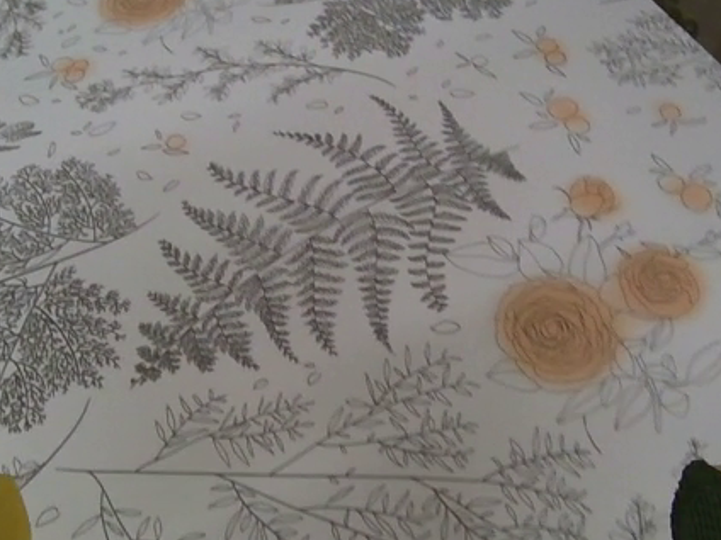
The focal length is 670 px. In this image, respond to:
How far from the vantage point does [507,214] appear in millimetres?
245

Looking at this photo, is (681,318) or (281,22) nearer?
(681,318)

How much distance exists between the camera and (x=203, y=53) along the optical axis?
287 mm

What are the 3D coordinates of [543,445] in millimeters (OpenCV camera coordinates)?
(55, 53, 203)

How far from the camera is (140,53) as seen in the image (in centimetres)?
28.7

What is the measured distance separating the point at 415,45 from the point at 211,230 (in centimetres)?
12.5

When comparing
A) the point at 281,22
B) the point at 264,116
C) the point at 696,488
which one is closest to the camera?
the point at 696,488

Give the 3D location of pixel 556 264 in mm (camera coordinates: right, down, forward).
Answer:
(69, -2, 234)

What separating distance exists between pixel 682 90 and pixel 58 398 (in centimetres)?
26.6

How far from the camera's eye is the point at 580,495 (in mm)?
196

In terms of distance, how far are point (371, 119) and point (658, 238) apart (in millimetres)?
118

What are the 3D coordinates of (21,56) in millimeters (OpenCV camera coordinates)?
(-150, -94, 286)

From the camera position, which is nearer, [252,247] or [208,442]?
[208,442]

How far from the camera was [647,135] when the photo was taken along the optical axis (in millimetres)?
263

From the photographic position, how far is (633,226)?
0.242m

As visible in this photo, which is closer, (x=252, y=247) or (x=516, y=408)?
(x=516, y=408)

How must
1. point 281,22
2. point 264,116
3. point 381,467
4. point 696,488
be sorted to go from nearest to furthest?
1. point 696,488
2. point 381,467
3. point 264,116
4. point 281,22

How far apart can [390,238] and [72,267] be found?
114 millimetres

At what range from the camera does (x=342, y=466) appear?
0.199 meters

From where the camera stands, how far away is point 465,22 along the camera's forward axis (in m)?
0.297

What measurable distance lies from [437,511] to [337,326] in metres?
0.066

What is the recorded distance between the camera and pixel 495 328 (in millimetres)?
222

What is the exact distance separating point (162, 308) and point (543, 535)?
139 mm
